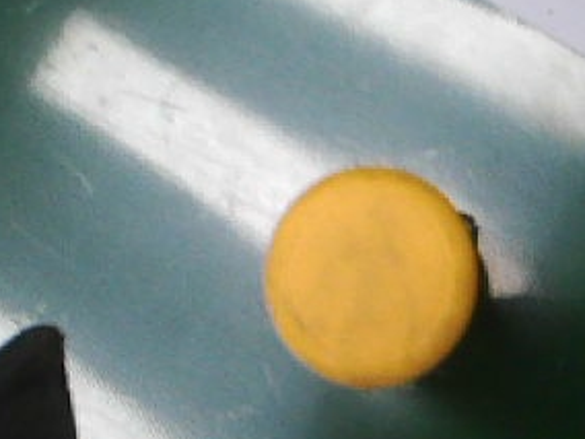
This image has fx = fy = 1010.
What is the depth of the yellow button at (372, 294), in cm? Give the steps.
Actual size ≈ 3.4 cm
Edges: (372, 167), (372, 386)
Size in pixels = 386 - 167 = 219 px
Distance from the camera = focal length * actual size / size in pixels = 1010 * 3.4 / 219 = 15.7 cm
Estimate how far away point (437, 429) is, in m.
0.24
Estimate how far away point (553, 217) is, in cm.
24.8
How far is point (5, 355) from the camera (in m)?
0.10
